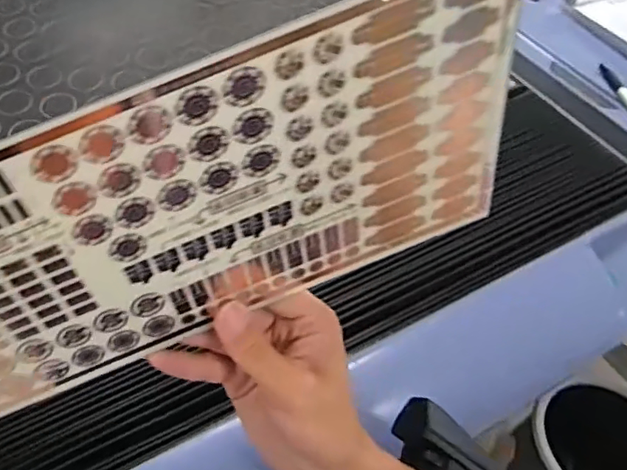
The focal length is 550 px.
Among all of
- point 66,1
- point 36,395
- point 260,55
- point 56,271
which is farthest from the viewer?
point 66,1

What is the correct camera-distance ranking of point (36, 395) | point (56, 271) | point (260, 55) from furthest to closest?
point (36, 395)
point (56, 271)
point (260, 55)

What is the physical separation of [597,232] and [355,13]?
1.483 ft

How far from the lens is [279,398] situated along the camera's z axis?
0.298 metres

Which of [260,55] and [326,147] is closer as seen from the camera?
[260,55]

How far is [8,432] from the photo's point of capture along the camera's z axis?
0.377 m

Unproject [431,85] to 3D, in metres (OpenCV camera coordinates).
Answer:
(0.048, -0.066, 0.254)

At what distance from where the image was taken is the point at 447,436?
38.9cm

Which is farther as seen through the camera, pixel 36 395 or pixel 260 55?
pixel 36 395

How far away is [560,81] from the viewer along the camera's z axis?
712mm

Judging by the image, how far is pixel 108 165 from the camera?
0.204 m

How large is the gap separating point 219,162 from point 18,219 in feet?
0.283

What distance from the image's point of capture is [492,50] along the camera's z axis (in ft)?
0.838

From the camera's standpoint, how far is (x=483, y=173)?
31.3 cm

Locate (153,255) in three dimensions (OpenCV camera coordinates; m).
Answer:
(-0.075, 0.010, 0.248)

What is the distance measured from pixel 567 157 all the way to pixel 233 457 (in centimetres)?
44.7

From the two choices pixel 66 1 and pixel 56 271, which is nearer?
pixel 56 271

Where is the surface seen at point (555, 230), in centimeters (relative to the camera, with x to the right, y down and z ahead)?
(21.3, -0.7, 58.4)

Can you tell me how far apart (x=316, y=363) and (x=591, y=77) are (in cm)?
56.3

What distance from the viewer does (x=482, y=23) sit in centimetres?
24.1

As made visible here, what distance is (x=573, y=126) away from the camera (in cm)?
67.0

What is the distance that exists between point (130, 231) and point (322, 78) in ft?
0.339

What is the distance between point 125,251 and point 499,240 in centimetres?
41.1
